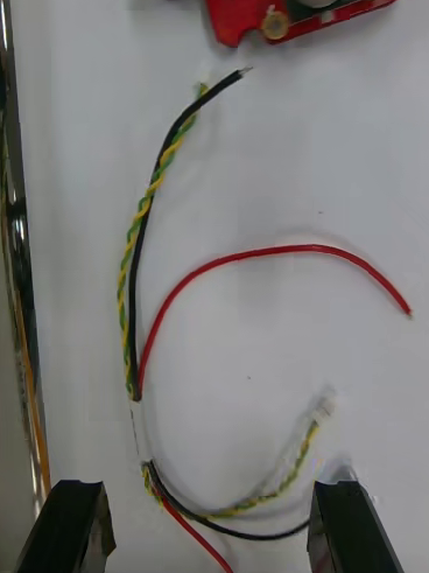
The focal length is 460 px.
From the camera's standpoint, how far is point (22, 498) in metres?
0.151

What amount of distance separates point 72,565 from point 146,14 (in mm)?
123

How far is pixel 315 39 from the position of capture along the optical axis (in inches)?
4.53

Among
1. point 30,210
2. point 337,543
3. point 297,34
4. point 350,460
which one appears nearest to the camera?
point 337,543

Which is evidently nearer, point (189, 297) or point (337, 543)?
point (337, 543)

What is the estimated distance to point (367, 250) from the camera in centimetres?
13.3

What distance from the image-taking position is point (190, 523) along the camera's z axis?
6.56 inches

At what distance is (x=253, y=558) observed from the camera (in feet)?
0.564

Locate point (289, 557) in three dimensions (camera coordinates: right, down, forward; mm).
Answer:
(28, 100, 171)

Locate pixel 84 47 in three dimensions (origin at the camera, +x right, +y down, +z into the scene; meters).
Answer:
(-0.034, -0.062, 0.116)

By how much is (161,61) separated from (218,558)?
169mm

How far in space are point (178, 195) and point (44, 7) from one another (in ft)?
0.192

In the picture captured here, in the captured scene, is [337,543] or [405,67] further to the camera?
[405,67]

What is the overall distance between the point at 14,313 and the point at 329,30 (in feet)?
0.380

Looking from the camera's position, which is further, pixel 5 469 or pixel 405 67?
pixel 5 469

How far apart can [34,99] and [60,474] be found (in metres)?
0.123

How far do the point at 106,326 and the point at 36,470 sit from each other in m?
0.058

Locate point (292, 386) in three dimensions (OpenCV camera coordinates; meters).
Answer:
(0.025, 0.032, 0.148)

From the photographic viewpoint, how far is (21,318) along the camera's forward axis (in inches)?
5.39

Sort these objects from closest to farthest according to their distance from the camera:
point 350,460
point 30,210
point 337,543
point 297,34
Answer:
point 337,543, point 297,34, point 30,210, point 350,460

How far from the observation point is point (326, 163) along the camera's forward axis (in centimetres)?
12.5

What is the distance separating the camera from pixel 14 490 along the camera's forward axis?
14.7 cm

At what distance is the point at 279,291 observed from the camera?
0.137 meters
